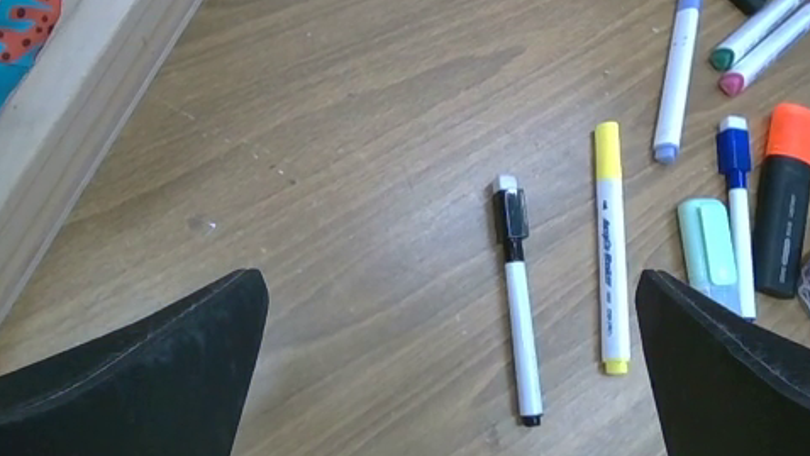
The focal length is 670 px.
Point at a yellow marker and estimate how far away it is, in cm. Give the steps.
Location: (609, 246)
Opposite edges: (607, 123), (616, 375)
Size in pixels = √((616 − 607)² + (375 − 123)²) = 252 px
Physical size ≈ 12.3 cm
Distance from the camera = focal length × physical size / size in pixels = 670 × 12.3 / 252 = 32.7 cm
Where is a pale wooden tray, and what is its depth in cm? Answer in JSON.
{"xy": [117, 26], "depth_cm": 23.7}
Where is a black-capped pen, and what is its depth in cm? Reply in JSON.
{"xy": [515, 322], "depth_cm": 29.3}
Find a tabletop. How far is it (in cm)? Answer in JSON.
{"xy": [355, 43], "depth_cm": 31.8}
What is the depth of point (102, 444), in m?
0.09
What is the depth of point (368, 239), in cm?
29.3
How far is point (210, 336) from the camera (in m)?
0.12
